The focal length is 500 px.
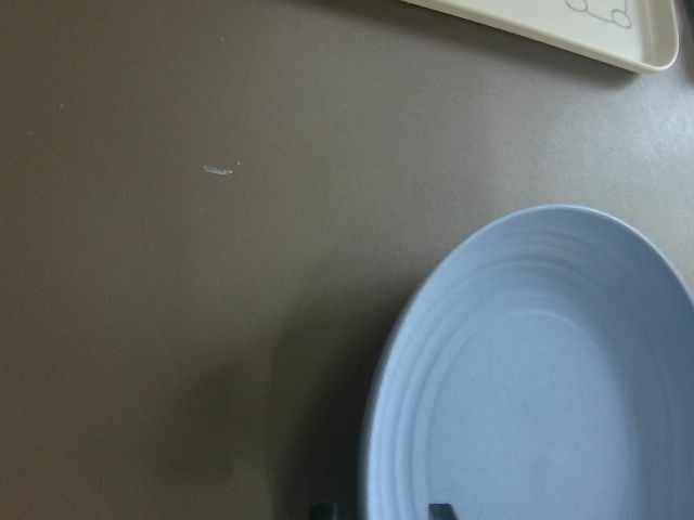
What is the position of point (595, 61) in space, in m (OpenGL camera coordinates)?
(0.150, 0.122, -0.303)

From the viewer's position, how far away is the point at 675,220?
1.016ft

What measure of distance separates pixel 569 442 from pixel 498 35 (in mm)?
213

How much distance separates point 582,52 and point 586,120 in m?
0.040

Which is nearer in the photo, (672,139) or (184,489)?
(184,489)

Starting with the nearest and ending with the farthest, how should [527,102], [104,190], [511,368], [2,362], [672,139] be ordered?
[2,362], [104,190], [511,368], [527,102], [672,139]

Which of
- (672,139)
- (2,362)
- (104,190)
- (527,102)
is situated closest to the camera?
(2,362)

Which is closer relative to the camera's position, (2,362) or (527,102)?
(2,362)

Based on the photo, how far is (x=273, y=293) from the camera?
19.7 cm

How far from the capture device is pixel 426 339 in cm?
20.4

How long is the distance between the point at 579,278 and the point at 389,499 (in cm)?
13.9

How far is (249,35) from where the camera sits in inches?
8.34

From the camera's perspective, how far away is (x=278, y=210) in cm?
20.4

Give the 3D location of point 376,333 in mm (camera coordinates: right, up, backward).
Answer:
(12, -30, -213)

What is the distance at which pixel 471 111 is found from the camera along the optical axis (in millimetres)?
256

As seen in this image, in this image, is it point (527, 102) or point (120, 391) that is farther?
point (527, 102)

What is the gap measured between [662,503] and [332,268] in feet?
0.683

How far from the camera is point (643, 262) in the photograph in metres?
0.248

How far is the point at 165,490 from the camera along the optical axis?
0.170 m

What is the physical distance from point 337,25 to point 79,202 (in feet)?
0.448

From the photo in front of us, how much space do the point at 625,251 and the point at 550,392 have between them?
0.253 feet

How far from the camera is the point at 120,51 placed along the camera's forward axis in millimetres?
189

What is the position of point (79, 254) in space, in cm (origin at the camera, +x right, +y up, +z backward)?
(-9.2, 0.3, -17.2)
